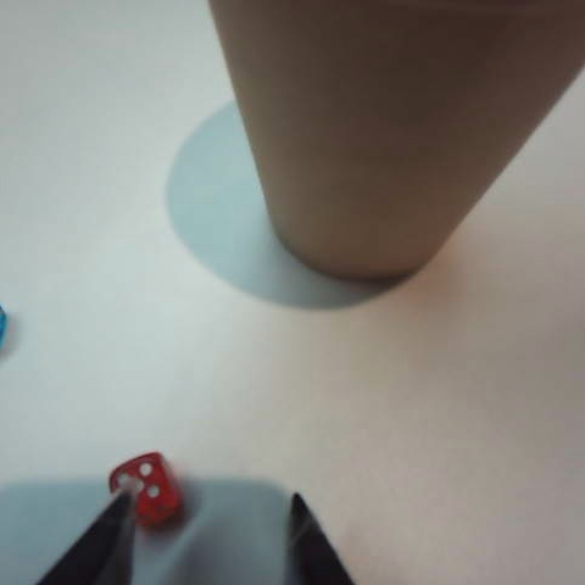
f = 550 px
> left or right to line up w/ the red die at <159, 502>?
Options: right | left
left
> The red die at <159, 502> is how far from the camera?
Options: 115 millimetres | 59 millimetres
115 millimetres
